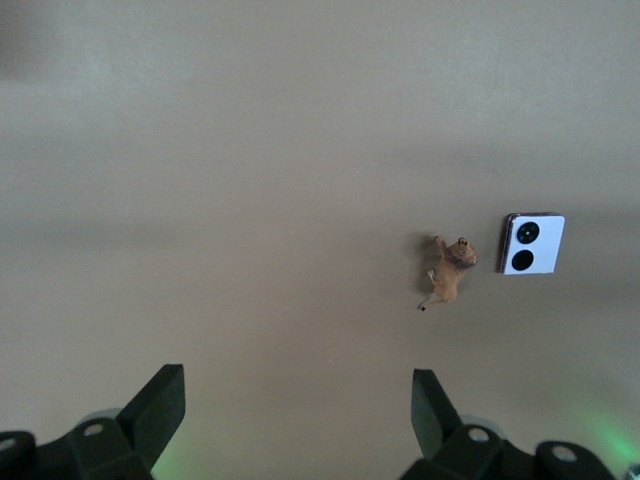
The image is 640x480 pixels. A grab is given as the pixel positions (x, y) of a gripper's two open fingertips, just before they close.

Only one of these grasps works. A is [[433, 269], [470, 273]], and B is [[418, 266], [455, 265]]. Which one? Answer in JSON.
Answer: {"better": "A", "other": "finger_hits_object"}

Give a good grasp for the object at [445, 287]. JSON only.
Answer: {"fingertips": [[433, 269], [470, 272]]}

